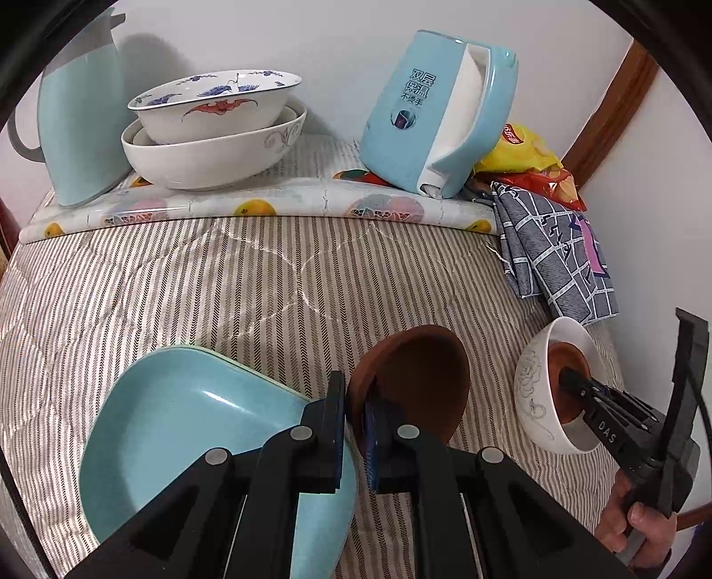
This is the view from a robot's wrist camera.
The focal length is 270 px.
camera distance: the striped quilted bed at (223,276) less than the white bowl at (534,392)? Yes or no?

No

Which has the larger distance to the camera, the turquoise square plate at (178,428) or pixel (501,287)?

Pixel (501,287)

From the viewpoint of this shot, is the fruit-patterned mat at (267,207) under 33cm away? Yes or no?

Yes

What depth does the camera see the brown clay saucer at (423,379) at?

Roughly 13.6cm

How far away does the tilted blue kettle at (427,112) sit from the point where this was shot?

Roughly 21.4cm

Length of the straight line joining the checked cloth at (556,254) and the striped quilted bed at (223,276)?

Roughly 32.6cm

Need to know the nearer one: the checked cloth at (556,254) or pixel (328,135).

The checked cloth at (556,254)

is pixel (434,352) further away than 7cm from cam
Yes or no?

Yes

